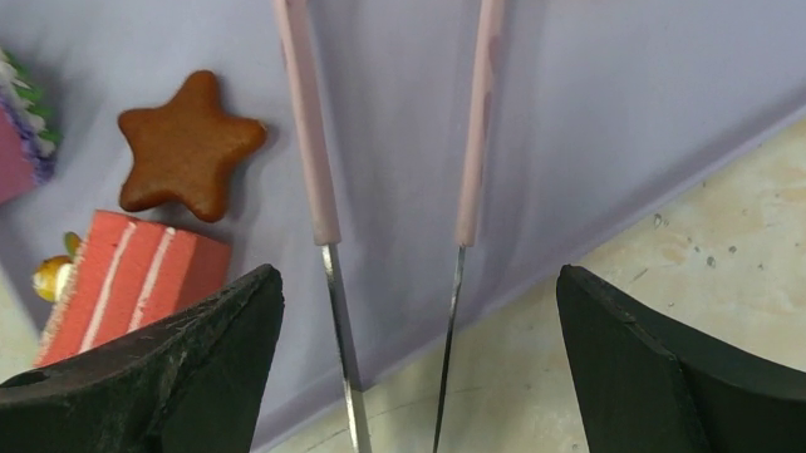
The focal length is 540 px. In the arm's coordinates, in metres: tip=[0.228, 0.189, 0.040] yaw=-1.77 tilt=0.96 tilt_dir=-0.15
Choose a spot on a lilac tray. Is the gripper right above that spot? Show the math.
Lilac tray: pixel (668, 64)
Where the gripper would land: (430, 271)
Error right in the picture ≈ 0.077 m
Error up in the picture ≈ 0.065 m
Picture right, in the arm's axes = (cos(yaw), sin(yaw)) = (cos(-1.77), sin(-1.77)) = (-0.198, -0.980)
Picture up, in the arm's axes = (-sin(yaw), cos(yaw)) = (0.980, -0.198)
Move = error right · picture right + error up · picture up = 0.077 · (-0.198, -0.980) + 0.065 · (0.980, -0.198) = (0.048, -0.088) m
Target = tip + move = (0.228, 0.189) + (0.048, -0.088) = (0.276, 0.101) m
Distance to move = √(0.048² + (-0.088)²) = 0.100 m
Lined up (within 0.02 m)? 0.100 ≥ 0.02, so no
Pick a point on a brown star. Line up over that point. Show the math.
Brown star: pixel (191, 141)
Where the gripper would land: (430, 271)
Error right in the picture ≈ -0.073 m
Error up in the picture ≈ 0.040 m
Picture right, in the arm's axes = (cos(yaw), sin(yaw)) = (cos(-1.77), sin(-1.77)) = (-0.198, -0.980)
Picture up, in the arm's axes = (-sin(yaw), cos(yaw)) = (0.980, -0.198)
Move = error right · picture right + error up · picture up = -0.073 · (-0.198, -0.980) + 0.040 · (0.980, -0.198) = (0.054, 0.064) m
Target = tip + move = (0.228, 0.189) + (0.054, 0.064) = (0.282, 0.253) m
Distance to move = √(0.054² + 0.064²) = 0.084 m
Lined up before moving (within 0.02 m)? 0.084 ≥ 0.02, so no
